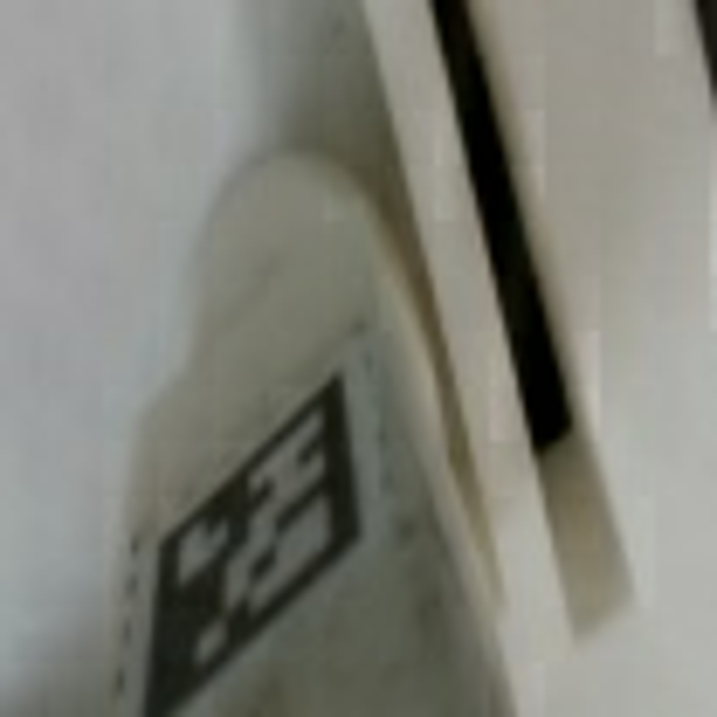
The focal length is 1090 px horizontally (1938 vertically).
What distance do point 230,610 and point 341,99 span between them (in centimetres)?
6.6

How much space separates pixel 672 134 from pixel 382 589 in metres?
0.063

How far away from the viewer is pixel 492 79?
0.123m

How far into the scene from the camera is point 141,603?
3.93 inches

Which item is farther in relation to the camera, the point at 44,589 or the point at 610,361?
the point at 44,589

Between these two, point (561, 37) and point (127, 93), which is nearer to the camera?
point (561, 37)

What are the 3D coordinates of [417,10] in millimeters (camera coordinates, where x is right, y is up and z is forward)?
(6, 21, 118)

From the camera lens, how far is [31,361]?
5.86 inches

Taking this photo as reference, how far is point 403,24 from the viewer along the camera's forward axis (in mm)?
119

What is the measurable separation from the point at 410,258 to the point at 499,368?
24 millimetres

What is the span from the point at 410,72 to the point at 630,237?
0.092 ft

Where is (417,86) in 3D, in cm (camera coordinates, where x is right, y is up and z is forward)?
(0.6, 1.7, 12.0)

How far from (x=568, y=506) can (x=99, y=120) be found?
67mm

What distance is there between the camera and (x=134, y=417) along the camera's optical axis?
0.498 ft

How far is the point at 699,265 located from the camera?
0.416ft

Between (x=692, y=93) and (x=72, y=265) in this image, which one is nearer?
(x=692, y=93)

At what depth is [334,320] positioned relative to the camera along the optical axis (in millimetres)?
111

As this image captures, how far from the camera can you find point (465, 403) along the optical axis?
0.423 feet

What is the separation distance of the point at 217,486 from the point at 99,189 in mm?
49

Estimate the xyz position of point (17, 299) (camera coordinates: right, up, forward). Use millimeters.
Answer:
(-46, 4, 147)

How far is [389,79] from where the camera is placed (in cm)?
12.0
